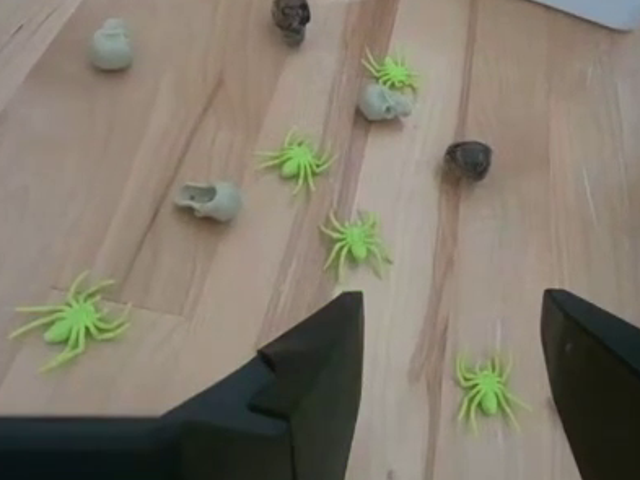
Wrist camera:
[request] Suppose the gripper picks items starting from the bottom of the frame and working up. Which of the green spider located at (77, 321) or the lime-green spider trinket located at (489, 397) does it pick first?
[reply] the lime-green spider trinket
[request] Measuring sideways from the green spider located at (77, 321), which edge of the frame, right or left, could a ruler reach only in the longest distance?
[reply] right
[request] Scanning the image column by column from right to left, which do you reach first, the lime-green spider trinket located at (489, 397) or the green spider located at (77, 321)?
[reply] the lime-green spider trinket
